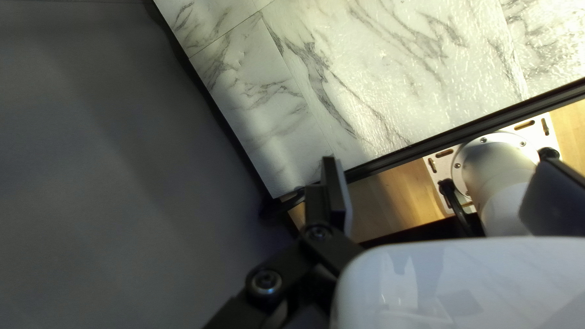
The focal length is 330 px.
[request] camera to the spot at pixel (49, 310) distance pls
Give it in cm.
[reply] It's about 31cm away.
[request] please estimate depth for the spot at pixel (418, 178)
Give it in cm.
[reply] About 59cm from the camera.
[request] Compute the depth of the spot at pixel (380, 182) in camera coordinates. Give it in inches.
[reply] The camera is 24in from the spot at pixel (380, 182).
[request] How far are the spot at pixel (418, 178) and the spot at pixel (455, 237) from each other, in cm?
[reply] It comes to 14cm.
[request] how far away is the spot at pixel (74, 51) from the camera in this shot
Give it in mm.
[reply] I'd estimate 434mm.
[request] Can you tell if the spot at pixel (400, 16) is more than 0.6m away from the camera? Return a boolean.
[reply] False
